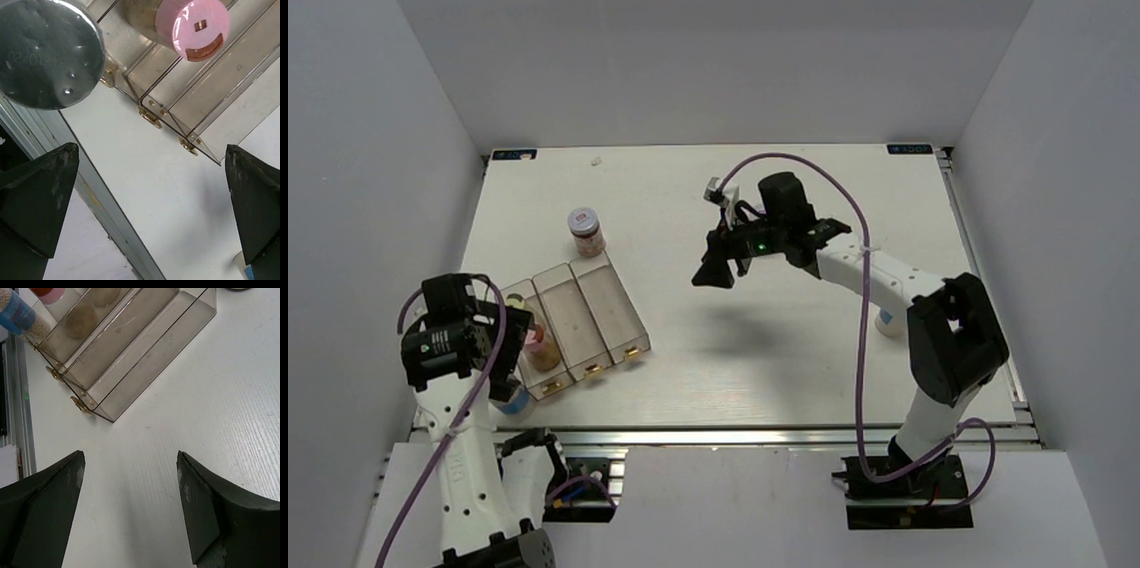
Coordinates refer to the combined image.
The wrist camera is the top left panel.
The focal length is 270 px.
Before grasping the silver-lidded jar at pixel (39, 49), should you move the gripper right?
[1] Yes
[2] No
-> 2
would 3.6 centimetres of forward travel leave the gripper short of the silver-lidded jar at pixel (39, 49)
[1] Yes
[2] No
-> 2
